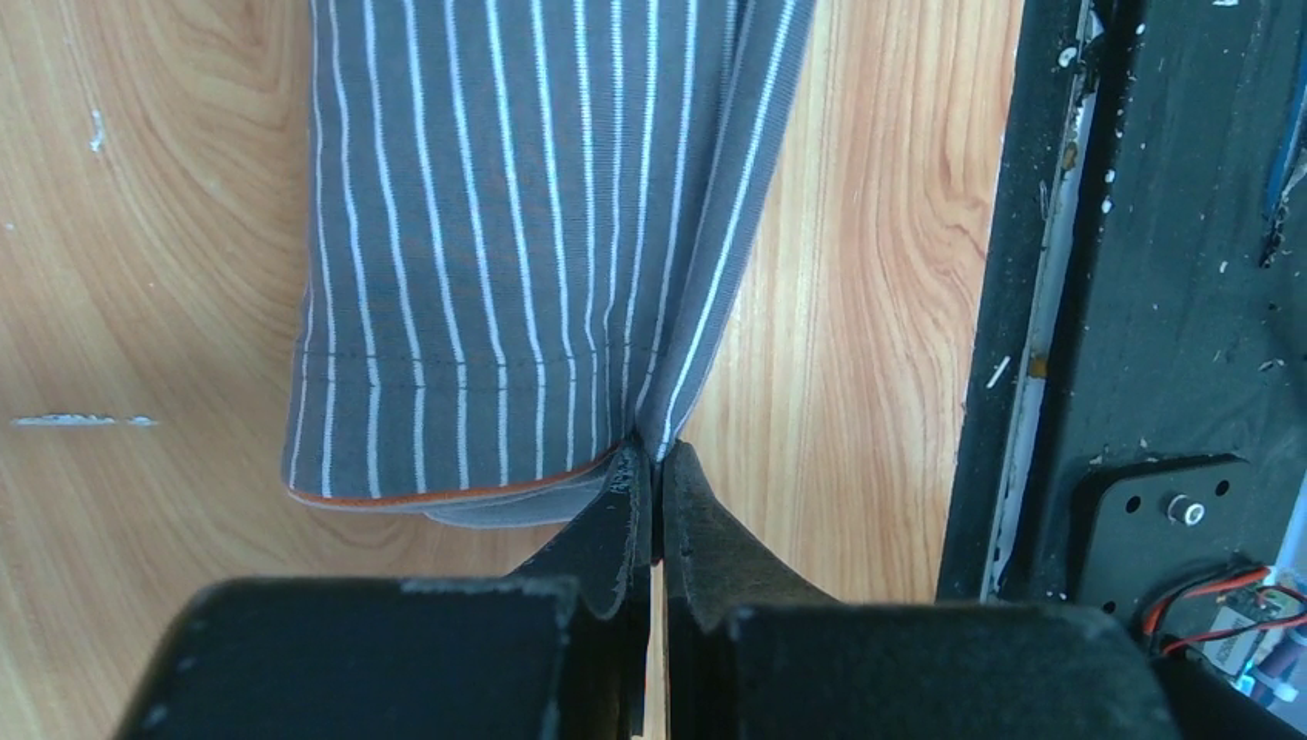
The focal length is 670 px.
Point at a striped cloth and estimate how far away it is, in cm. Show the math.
Location: (546, 131)
Endpoints: (308, 241), (742, 269)
Size in the image = √((742 − 308)² + (269 − 241)²) = 435 px
Real size ≈ 8.2 cm
Distance from the camera = focal length × real size ÷ size in the image = 670 × 8.2 ÷ 435 = 12.6 cm
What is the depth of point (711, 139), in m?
0.133
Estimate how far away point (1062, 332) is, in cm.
20.6
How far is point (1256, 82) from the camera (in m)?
0.189
